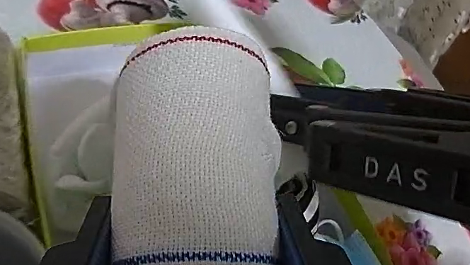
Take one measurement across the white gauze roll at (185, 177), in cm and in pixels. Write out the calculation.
Physical size ~ 4.0 cm
Endpoints: (112, 177), (274, 179)
Apparent size = sqrt((274 - 112)**2 + (179 - 177)**2) = 162 px
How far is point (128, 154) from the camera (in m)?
0.105
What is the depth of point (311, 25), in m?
0.370
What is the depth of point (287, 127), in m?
0.173
